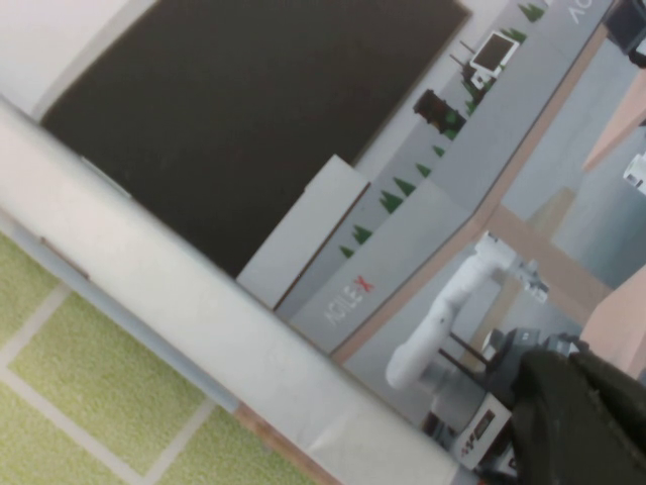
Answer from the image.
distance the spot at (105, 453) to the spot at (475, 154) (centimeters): 11.3
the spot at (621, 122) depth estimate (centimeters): 15.1
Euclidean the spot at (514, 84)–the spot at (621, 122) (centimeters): 2.8
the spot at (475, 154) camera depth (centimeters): 14.8
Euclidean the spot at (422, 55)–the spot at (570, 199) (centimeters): 5.0
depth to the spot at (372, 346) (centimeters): 13.9
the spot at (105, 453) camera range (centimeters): 14.3
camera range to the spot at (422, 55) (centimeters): 15.3
